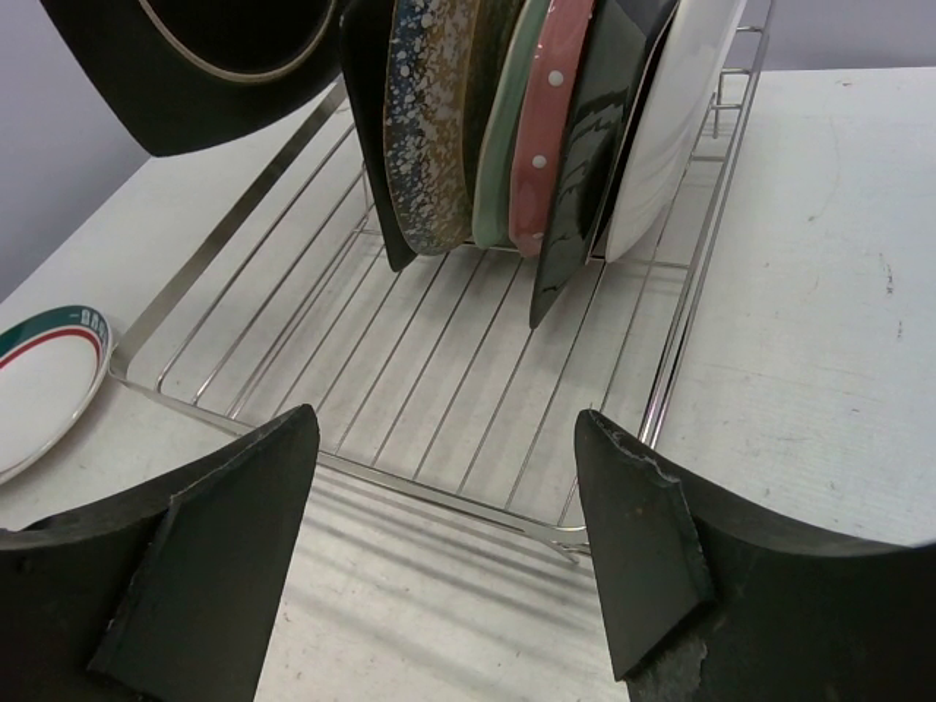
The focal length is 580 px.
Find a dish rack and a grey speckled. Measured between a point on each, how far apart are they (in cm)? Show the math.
Dish rack: pixel (446, 405), depth: about 38.6 cm
Grey speckled: pixel (430, 43), depth: about 24.5 cm
Difference in the image plane: about 16.8 cm
Depth difference = 38.6 - 24.5 = 14.1 cm
Distance = sqrt(difference in the image plane^2 + depth difference^2) = sqrt(16.8^2 + 14.1^2) = 21.9 cm
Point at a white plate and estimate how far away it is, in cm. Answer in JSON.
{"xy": [56, 351], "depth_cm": 54.5}
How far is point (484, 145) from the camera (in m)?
0.30
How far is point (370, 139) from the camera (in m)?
0.31
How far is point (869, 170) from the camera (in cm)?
40.0
